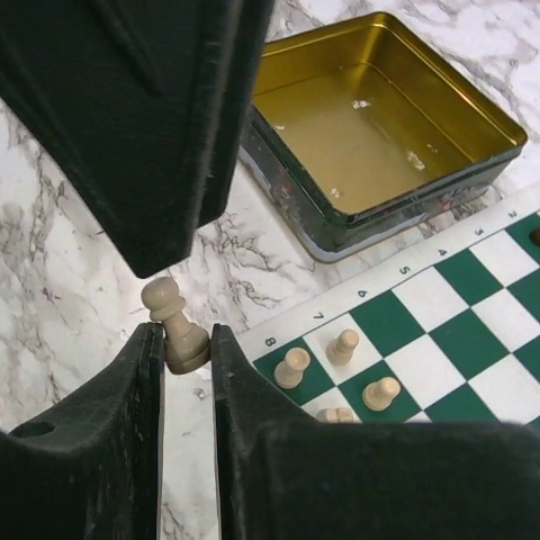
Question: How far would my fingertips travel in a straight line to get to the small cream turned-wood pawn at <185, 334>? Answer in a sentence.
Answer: From the end effector fingertips to the small cream turned-wood pawn at <185, 334> it is 0.7 centimetres.

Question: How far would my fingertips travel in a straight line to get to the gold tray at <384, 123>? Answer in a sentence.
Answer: From the end effector fingertips to the gold tray at <384, 123> it is 33.9 centimetres.

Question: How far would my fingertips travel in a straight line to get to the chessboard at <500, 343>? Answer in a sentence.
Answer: From the end effector fingertips to the chessboard at <500, 343> it is 25.7 centimetres.

